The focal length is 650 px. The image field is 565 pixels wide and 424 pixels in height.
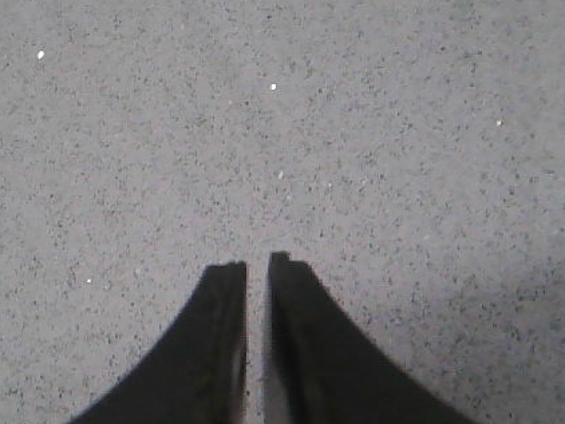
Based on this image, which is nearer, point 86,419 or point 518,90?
point 86,419

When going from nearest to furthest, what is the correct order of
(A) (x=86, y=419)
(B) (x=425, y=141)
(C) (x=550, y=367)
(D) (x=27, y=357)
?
(A) (x=86, y=419) < (C) (x=550, y=367) < (B) (x=425, y=141) < (D) (x=27, y=357)

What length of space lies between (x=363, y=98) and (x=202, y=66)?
0.14 m

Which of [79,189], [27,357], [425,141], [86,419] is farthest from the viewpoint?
[79,189]

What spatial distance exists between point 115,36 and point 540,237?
1.222 ft

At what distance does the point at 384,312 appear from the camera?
15.48 inches

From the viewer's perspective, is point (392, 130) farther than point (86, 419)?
Yes

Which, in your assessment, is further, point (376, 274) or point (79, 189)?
point (79, 189)

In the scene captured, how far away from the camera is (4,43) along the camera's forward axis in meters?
0.59

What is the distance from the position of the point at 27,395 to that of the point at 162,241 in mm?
135

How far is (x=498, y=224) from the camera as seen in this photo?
1.282 ft

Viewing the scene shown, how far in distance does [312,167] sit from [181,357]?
0.36m

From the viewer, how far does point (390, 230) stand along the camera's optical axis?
410mm

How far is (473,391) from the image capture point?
1.194 ft

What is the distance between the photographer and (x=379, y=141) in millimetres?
435

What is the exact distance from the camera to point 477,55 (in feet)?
1.43

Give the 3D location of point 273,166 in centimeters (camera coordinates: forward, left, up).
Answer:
(45.4, 0.6, 3.2)

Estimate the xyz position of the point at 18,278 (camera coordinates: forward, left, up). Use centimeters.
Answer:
(48.8, 19.6, -5.0)

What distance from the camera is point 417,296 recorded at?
39.1cm

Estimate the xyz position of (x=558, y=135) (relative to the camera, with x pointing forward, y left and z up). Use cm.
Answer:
(39.8, -16.4, 4.6)

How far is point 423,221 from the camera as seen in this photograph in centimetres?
40.6

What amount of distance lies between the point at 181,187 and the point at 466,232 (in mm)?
199

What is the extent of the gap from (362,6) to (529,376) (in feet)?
0.90
